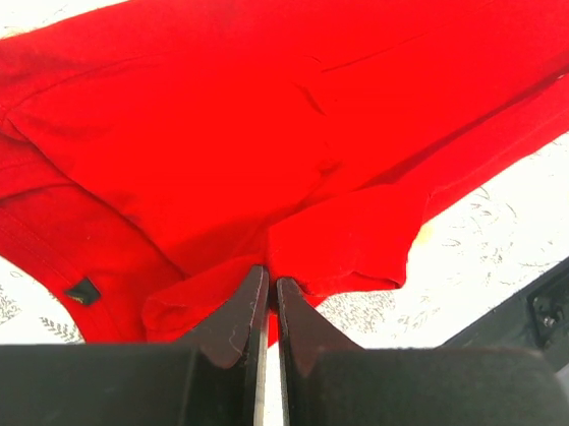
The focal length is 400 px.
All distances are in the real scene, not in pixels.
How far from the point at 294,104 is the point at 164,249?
139 mm

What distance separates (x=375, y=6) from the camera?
31.3 centimetres

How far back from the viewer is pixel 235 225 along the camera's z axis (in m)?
0.287

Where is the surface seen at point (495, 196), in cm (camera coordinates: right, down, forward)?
(20.7, -1.6, 39.7)

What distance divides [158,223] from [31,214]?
7.5 cm

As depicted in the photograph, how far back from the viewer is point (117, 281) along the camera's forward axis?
10.16 inches

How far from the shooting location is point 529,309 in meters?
0.439

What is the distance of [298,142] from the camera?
299mm

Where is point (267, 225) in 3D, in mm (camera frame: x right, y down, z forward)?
(-13, 9, 297)

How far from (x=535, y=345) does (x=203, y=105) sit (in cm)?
44.4

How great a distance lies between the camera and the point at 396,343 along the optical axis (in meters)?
0.368

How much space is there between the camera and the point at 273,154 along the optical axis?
29.2cm

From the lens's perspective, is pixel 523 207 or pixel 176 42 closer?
pixel 176 42

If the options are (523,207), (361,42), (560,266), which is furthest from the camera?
(560,266)

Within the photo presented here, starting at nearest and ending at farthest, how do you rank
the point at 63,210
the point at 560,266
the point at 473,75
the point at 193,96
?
the point at 63,210, the point at 193,96, the point at 473,75, the point at 560,266

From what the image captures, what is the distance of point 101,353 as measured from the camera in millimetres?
32

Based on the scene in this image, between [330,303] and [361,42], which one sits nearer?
[361,42]

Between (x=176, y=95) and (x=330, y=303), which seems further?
(x=330, y=303)

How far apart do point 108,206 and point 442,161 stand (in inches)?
10.82

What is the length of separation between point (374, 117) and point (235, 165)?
0.405ft

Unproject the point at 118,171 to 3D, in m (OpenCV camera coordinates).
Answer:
(-0.104, -0.026, 0.249)

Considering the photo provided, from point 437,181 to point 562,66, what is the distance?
0.637ft

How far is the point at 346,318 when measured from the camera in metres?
0.343
